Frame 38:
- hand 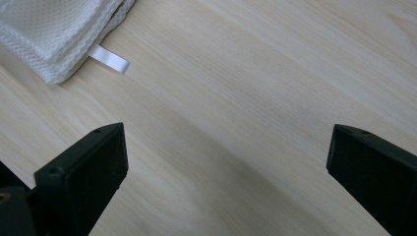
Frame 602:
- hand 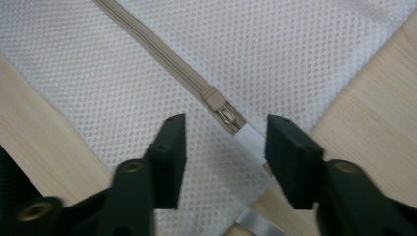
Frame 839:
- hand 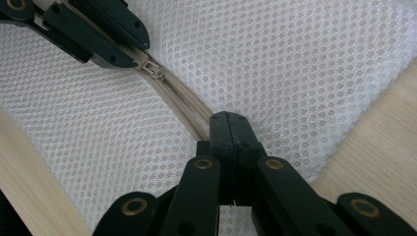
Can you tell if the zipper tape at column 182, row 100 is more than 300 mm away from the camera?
no
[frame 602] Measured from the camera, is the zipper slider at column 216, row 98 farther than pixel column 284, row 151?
yes
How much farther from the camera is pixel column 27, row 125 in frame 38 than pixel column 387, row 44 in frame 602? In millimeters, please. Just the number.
26
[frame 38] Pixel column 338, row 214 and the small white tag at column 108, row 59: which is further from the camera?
small white tag at column 108, row 59
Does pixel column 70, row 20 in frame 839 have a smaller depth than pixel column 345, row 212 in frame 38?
yes
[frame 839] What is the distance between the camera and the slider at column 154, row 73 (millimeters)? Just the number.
124
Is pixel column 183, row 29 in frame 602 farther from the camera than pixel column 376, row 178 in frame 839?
yes
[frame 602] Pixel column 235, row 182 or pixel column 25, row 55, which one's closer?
pixel column 235, row 182
